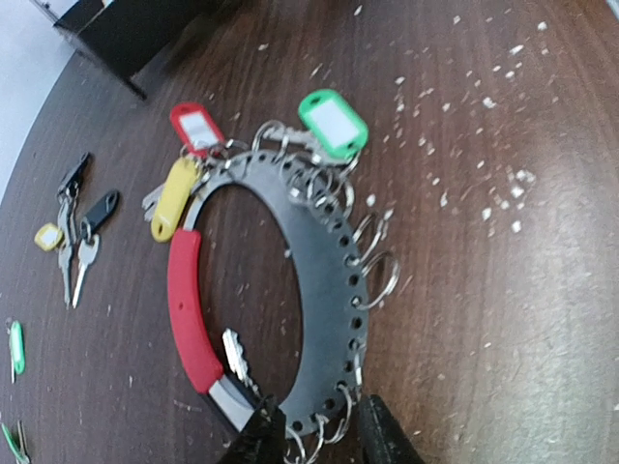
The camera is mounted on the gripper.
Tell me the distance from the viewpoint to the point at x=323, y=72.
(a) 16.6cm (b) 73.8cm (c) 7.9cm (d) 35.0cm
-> a
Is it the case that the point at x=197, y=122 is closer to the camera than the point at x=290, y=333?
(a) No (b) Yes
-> a
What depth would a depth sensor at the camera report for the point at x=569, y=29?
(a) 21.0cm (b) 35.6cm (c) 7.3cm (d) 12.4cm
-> d
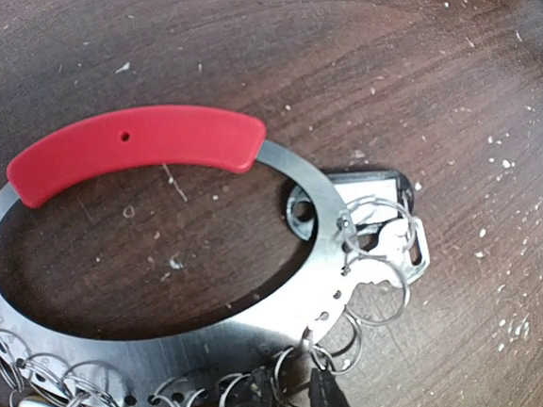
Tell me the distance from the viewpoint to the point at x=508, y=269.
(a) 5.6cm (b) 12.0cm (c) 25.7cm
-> b
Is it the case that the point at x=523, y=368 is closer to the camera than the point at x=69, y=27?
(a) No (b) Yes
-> a
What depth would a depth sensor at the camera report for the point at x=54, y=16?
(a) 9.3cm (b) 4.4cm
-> a
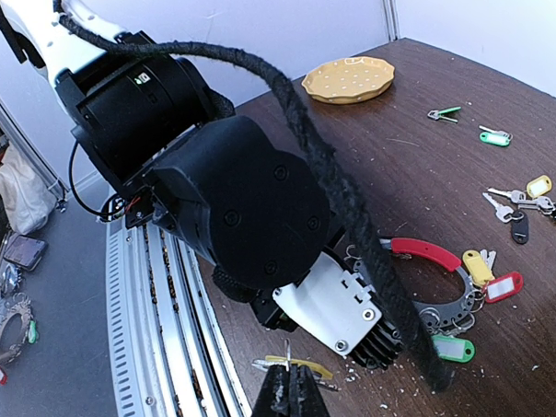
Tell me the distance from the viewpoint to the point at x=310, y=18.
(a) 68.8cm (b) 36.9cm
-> a
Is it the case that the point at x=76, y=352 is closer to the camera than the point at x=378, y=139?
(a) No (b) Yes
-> b
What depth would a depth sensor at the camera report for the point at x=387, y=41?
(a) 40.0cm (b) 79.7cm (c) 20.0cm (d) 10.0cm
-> b
